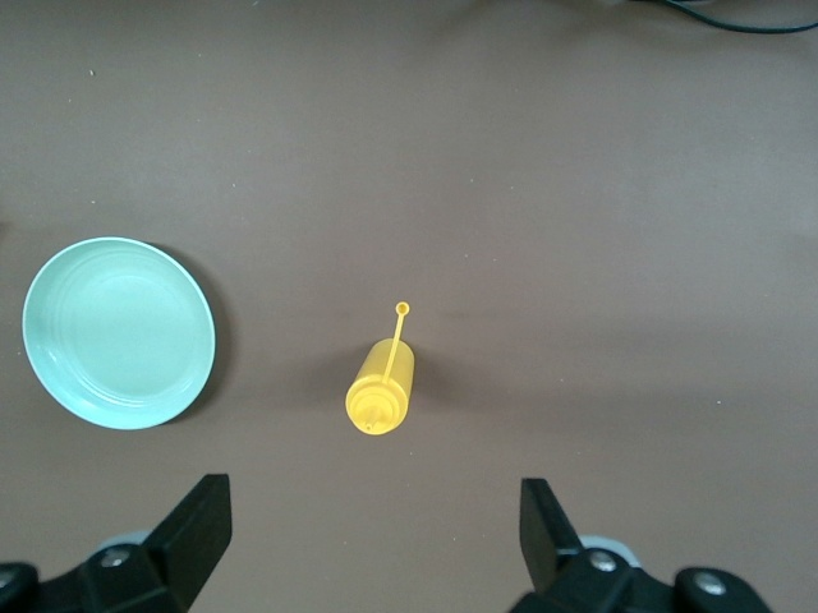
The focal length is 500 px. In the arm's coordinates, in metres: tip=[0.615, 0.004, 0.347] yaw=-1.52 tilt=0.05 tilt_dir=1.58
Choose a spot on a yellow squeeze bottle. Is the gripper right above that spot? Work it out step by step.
Yellow squeeze bottle: pixel (378, 392)
Spot straight below the gripper: (413, 328)
Gap right in the image ≈ -0.021 m
Gap up in the image ≈ -0.025 m
Image right, in the arm's axes = (cos(yaw), sin(yaw)) = (cos(-1.52), sin(-1.52)) = (0.051, -0.999)
Image up, in the arm's axes = (-sin(yaw), cos(yaw)) = (0.999, 0.051)
Move = gap right × image right + gap up × image up = -0.021 × (0.051, -0.999) + (-0.025) × (0.999, 0.051) = (-0.026, 0.020) m
New position = tip + move = (0.615, 0.004) + (-0.026, 0.020) = (0.589, 0.024) m
Distance to move = √((-0.026)² + 0.020²) = 0.033 m
Lined up (within 0.02 m)? 0.033 ≥ 0.02, so no
